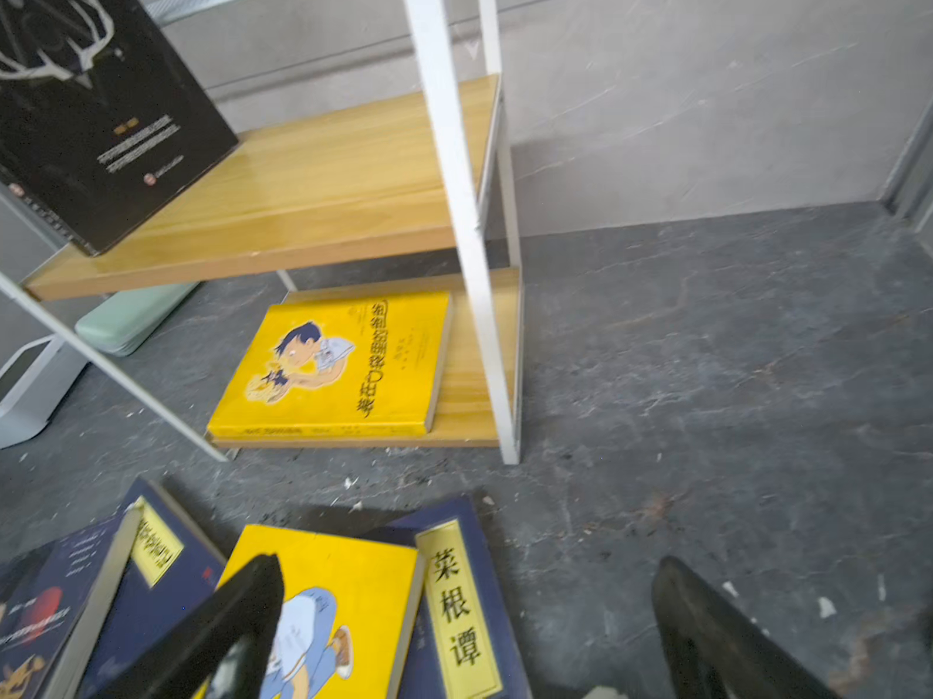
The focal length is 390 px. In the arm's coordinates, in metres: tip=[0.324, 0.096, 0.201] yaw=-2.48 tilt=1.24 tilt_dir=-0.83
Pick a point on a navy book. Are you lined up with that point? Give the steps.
Navy book: at (465, 661)
Going straight down, the gripper lands at: (533, 676)
Error right in the image ≈ -0.036 m
Error up in the image ≈ 0.005 m
Image right, in the arm's axes = (cos(yaw), sin(yaw)) = (cos(-2.48), sin(-2.48)) = (-0.789, -0.614)
Image up, in the arm's axes = (-sin(yaw), cos(yaw)) = (0.614, -0.789)
Move = error right * image right + error up * image up = -0.036 * (-0.789, -0.614) + 0.005 * (0.614, -0.789) = (0.031, 0.018) m
Target = tip + move = (0.324, 0.096) + (0.031, 0.018) = (0.355, 0.114) m
Length of the move = sqrt(0.031^2 + 0.018^2) = 0.036 m
Lined up (within 0.02 m)? 0.036 >= 0.02, so no
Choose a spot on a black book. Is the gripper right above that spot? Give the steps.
Black book: at (66, 94)
Going straight down, the gripper lands at: (533, 676)
Error right in the image ≈ -0.222 m
Error up in the image ≈ 0.237 m
Image right, in the arm's axes = (cos(yaw), sin(yaw)) = (cos(-2.48), sin(-2.48)) = (-0.789, -0.614)
Image up, in the arm's axes = (-sin(yaw), cos(yaw)) = (0.614, -0.789)
Move = error right * image right + error up * image up = -0.222 * (-0.789, -0.614) + 0.237 * (0.614, -0.789) = (0.321, -0.051) m
Target = tip + move = (0.324, 0.096) + (0.321, -0.051) = (0.645, 0.045) m
Length of the move = sqrt(0.321^2 + (-0.051)^2) = 0.325 m
Lined up (within 0.02 m)? 0.325 >= 0.02, so no
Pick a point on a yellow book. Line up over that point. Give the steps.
Yellow book: at (340, 370)
Going straight down, the gripper lands at: (533, 676)
Error right in the image ≈ -0.147 m
Error up in the image ≈ 0.208 m
Image right, in the arm's axes = (cos(yaw), sin(yaw)) = (cos(-2.48), sin(-2.48)) = (-0.789, -0.614)
Image up, in the arm's axes = (-sin(yaw), cos(yaw)) = (0.614, -0.789)
Move = error right * image right + error up * image up = -0.147 * (-0.789, -0.614) + 0.208 * (0.614, -0.789) = (0.244, -0.074) m
Target = tip + move = (0.324, 0.096) + (0.244, -0.074) = (0.568, 0.022) m
Length of the move = sqrt(0.244^2 + (-0.074)^2) = 0.255 m
Lined up to begin with (within 0.02 m)? 0.255 >= 0.02, so no
